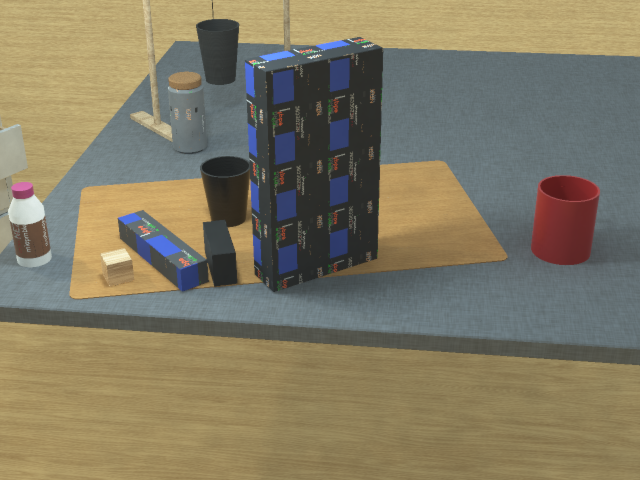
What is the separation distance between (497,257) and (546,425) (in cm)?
90.7

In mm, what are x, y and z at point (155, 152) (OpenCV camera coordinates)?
(-304, -162, 1785)

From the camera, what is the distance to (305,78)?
123.4 centimetres

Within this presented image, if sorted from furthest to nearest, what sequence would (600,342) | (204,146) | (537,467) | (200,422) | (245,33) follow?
(245,33), (200,422), (537,467), (204,146), (600,342)

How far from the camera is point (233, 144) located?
71.45 inches

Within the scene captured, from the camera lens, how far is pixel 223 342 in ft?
8.22

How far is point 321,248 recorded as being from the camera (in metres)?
1.37

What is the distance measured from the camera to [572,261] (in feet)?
4.66

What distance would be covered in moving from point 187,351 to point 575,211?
4.401 ft

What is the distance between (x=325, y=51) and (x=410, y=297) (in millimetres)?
358

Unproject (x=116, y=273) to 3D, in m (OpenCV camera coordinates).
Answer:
(-0.289, 0.048, 1.368)

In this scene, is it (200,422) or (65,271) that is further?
(200,422)

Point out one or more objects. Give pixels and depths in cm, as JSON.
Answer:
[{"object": "cup", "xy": [219, 49], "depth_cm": 181.9}]

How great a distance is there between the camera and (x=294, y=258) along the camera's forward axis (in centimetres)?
135.2

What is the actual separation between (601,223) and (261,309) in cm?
58.2

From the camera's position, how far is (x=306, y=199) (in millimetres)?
1319

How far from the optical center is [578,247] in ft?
4.63

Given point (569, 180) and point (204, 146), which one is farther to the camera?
point (204, 146)
